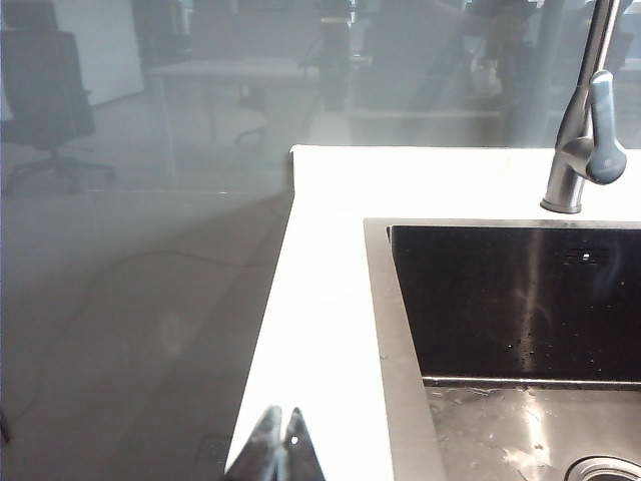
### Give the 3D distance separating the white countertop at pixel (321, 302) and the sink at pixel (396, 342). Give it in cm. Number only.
7.4

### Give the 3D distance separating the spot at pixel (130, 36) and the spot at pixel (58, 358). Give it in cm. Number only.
50.0

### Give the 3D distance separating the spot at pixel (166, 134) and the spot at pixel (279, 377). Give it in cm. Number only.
43.0

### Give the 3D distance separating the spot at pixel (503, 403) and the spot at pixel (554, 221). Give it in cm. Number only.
21.6

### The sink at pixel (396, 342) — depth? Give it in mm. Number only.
304

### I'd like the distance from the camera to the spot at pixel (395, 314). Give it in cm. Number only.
33.5

